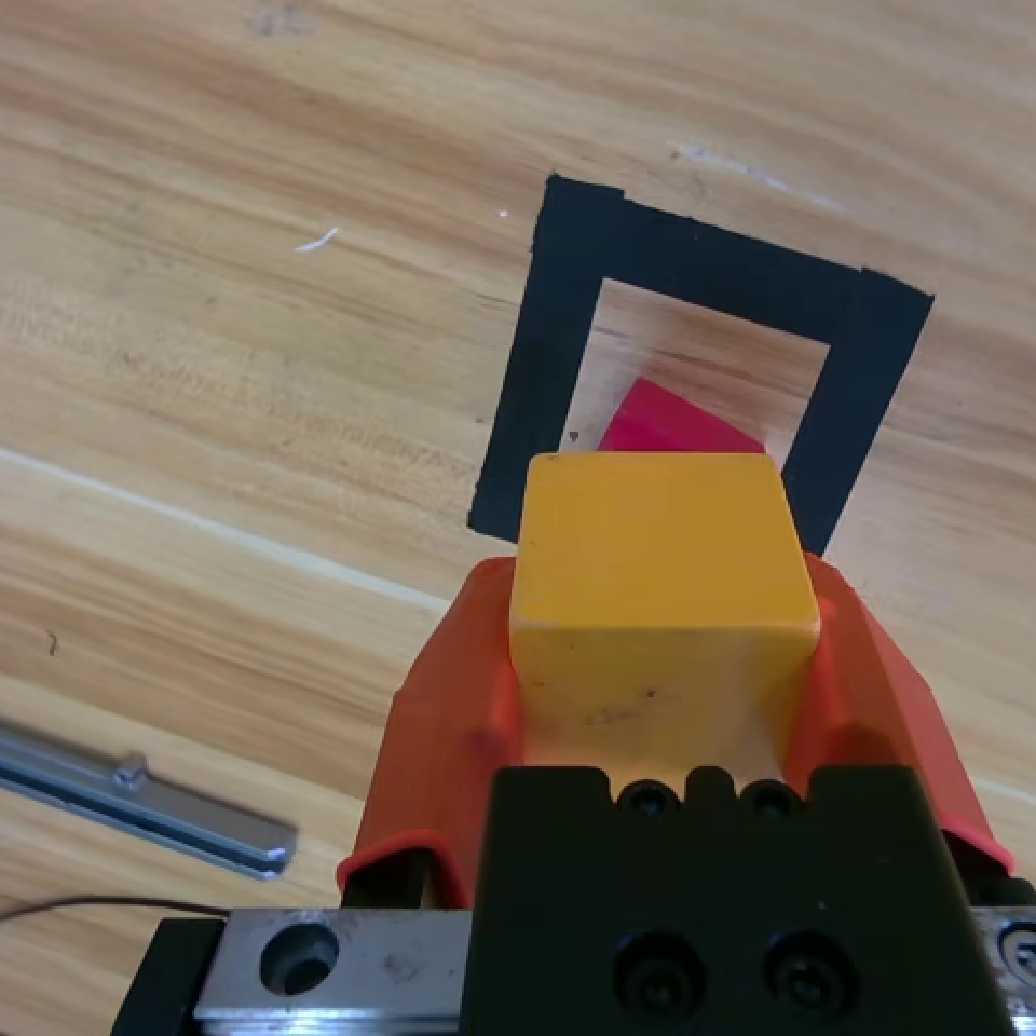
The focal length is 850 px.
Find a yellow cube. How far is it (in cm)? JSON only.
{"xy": [663, 631], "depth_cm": 11.5}
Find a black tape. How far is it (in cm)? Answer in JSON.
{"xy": [596, 236], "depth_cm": 21.9}
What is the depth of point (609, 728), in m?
0.127
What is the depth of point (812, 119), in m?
0.201
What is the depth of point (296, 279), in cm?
23.7
